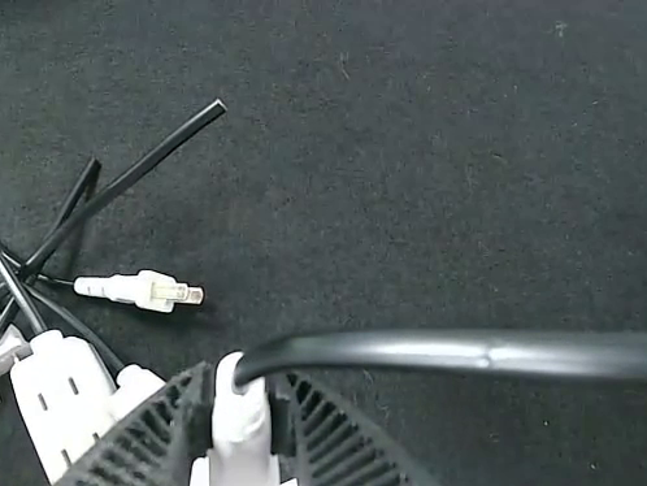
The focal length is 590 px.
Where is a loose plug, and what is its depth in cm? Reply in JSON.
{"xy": [142, 290], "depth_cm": 22.2}
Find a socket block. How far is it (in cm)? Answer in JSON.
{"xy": [72, 396], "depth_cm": 20.4}
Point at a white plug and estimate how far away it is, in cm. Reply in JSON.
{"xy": [241, 448], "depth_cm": 11.7}
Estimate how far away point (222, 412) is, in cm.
11.5
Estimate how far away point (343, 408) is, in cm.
11.3
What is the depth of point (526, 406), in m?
0.20
